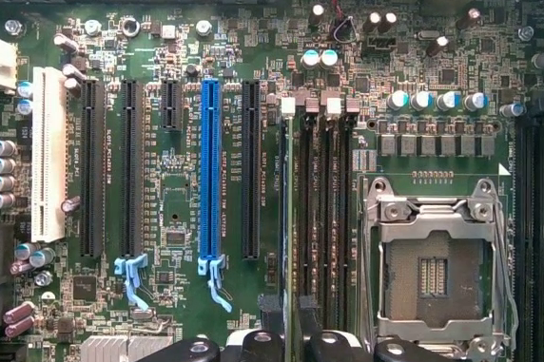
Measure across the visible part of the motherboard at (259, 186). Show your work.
True span ≈ 26.7 cm
Opposite edges: (3, 188), (513, 186)
Apparent span = √((513 − 3)² + (188 − 186)²) = 510 px
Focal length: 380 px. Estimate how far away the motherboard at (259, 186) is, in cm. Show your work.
Depth = focal length × true span / apparent span = 380 × 26.7 / 510 = 19.9 cm
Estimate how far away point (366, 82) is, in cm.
19.7
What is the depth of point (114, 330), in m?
0.20
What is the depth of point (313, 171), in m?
0.20
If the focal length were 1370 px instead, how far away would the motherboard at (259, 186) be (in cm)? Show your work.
Depth = focal length × true span / apparent span = 1370 × 26.7 / 510 = 71.7 cm
